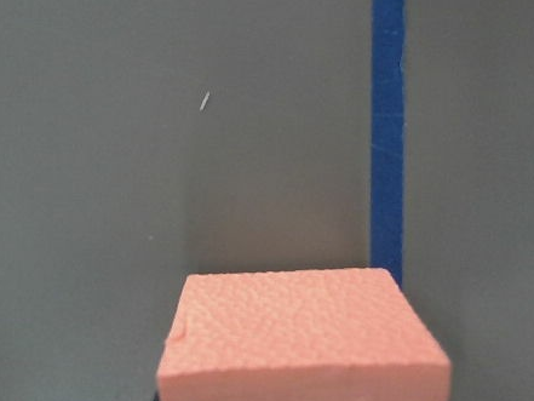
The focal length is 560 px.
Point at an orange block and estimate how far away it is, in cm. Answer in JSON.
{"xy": [310, 371], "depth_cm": 11.9}
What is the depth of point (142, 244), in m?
0.18
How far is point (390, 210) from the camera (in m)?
0.17
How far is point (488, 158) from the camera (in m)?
0.17
